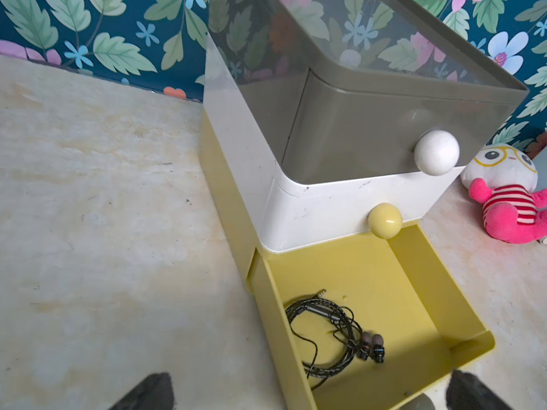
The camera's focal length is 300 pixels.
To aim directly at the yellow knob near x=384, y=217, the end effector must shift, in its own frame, down.
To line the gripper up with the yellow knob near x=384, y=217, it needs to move 5.6 cm to the right.
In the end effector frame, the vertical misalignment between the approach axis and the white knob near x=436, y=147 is 4.1 cm up.
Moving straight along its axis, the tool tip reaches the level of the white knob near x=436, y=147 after 12.8 cm.
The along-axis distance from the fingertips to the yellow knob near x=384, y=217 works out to 15.5 cm.
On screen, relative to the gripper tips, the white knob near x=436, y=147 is higher.
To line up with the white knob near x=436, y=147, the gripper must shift right.
